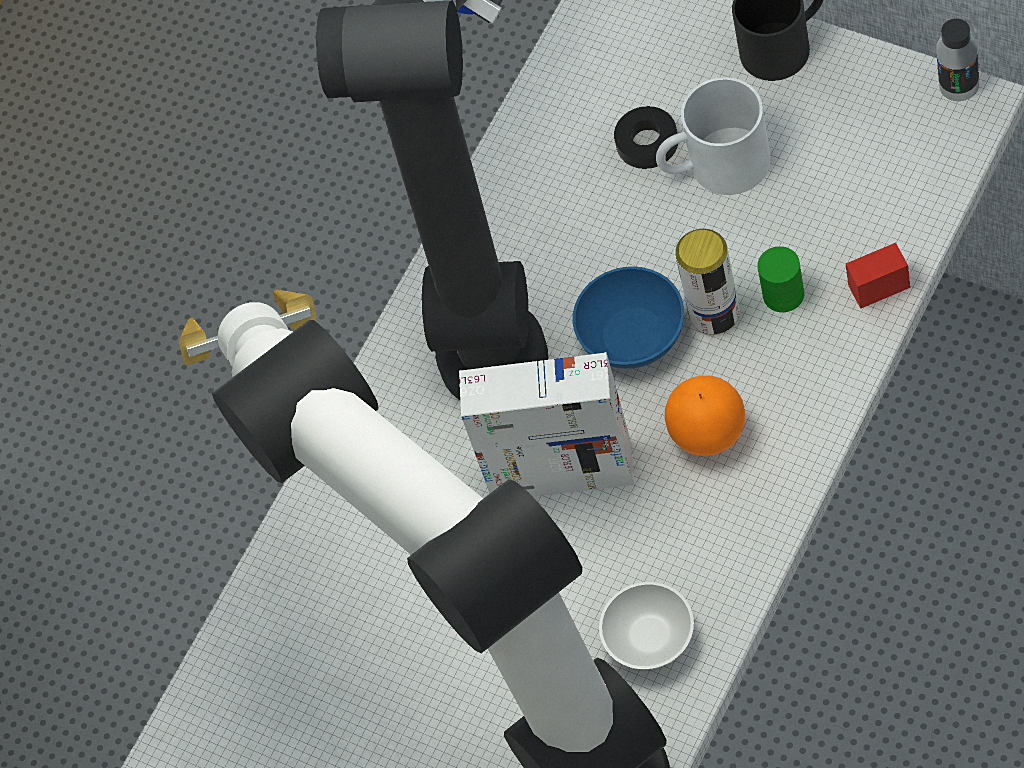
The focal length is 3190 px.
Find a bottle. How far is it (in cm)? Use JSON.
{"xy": [957, 61], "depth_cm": 335.0}
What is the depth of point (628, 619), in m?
3.179
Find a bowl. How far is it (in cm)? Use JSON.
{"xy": [629, 316], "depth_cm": 334.7}
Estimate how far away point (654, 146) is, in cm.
342.5
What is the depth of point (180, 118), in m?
4.494
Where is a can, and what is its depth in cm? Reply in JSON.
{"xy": [707, 281], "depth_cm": 322.5}
